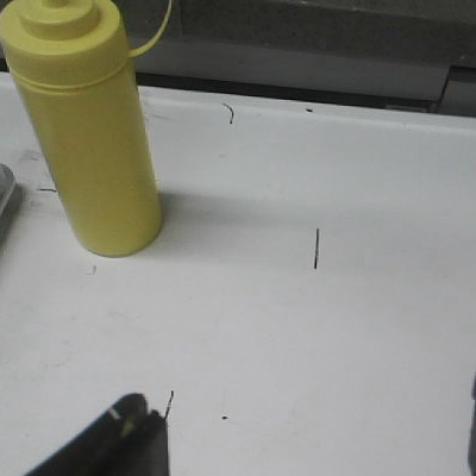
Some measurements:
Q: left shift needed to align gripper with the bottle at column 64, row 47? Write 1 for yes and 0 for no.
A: 1
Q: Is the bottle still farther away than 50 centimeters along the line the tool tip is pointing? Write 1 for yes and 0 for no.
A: 0
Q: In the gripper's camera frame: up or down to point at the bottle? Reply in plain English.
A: In the gripper's camera frame, the direction toward the bottle is up.
